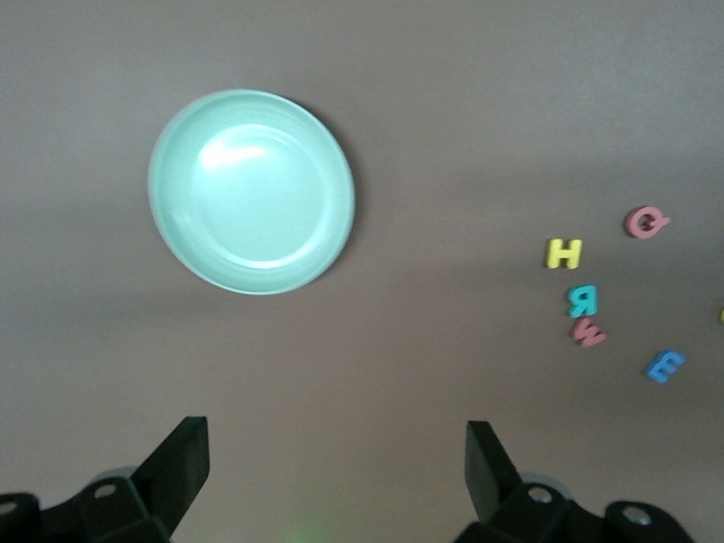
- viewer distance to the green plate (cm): 44.8
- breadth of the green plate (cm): 20.0
